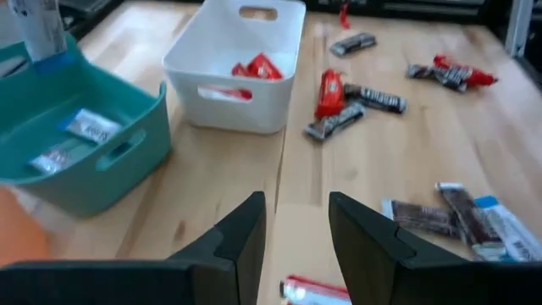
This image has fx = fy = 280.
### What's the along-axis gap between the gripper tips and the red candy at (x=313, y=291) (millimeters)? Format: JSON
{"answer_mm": 67}

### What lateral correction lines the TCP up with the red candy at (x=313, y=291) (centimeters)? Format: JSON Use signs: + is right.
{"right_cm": 2.1}

